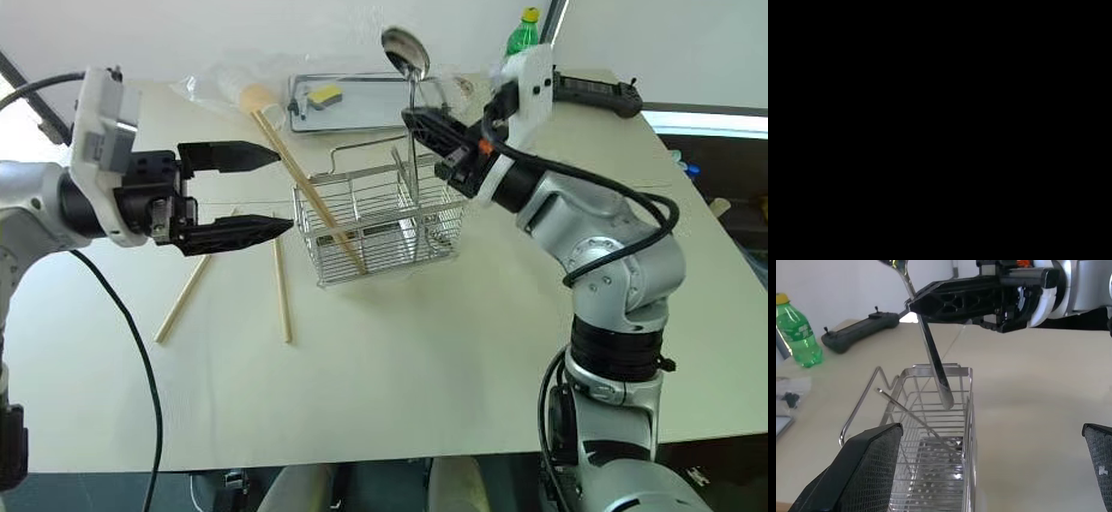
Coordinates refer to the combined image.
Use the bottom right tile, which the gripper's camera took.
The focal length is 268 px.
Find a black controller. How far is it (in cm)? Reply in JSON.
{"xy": [864, 323], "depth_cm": 73.3}
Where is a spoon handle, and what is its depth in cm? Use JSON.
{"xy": [932, 350], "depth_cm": 22.5}
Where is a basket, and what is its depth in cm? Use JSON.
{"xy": [929, 459], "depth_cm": 36.3}
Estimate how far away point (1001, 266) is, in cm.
21.3
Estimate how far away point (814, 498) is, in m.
0.06
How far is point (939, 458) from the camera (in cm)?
36.2
